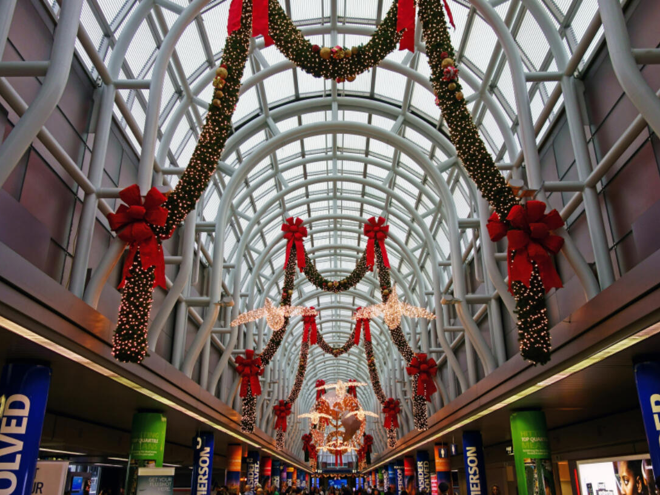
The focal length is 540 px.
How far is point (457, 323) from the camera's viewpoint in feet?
95.3

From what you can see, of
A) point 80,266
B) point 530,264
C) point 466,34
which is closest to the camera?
point 530,264

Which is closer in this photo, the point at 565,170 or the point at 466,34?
the point at 565,170

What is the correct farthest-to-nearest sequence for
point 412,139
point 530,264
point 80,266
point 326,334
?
point 326,334 > point 412,139 > point 80,266 > point 530,264

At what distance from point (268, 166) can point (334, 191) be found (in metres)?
5.92

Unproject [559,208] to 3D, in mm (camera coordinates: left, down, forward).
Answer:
(-6196, -1066, 14681)

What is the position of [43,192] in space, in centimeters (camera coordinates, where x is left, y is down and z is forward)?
(601, -116, 1113)

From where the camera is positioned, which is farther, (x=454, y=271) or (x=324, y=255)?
(x=324, y=255)

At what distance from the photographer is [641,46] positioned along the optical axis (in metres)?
10.3

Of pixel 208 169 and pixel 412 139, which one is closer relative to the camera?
pixel 208 169

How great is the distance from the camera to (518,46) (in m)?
17.3

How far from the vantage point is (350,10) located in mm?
22272

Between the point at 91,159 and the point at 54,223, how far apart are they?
6.01 feet

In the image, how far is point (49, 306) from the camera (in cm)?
801

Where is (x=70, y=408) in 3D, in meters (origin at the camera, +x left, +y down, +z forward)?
(7.74, 4.78, 15.82)

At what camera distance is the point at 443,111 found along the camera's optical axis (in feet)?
32.7

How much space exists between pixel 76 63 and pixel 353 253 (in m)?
30.7

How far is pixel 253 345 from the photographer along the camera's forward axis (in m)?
29.9

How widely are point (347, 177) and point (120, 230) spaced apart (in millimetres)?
17940

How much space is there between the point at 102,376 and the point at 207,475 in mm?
9989

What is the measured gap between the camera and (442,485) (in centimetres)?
1096

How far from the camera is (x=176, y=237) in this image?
21188 mm

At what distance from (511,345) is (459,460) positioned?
61.7ft
